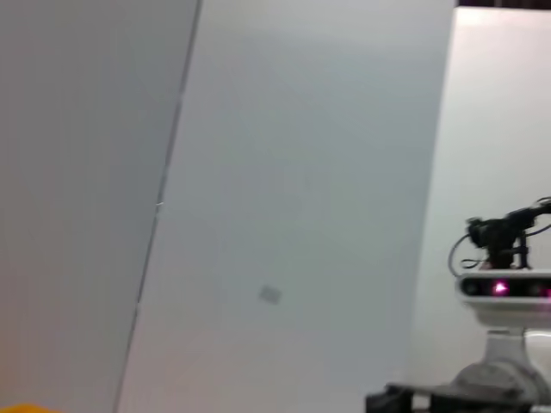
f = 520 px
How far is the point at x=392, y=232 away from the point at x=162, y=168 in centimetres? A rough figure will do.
About 35 cm apart.
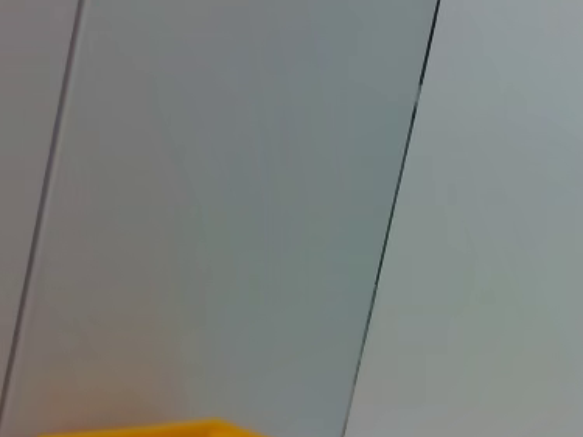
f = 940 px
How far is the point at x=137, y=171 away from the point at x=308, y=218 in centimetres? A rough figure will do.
About 20 cm apart.
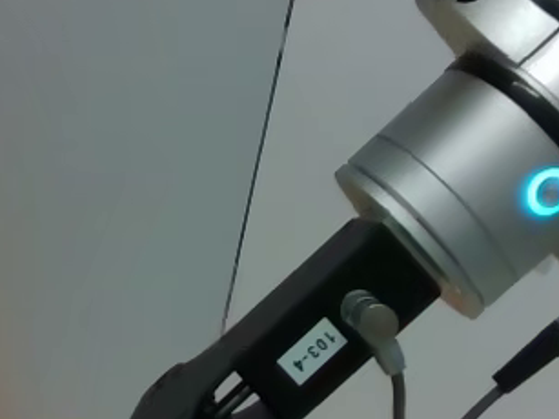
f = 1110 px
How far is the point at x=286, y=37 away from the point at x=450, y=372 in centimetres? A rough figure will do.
About 26 cm apart.
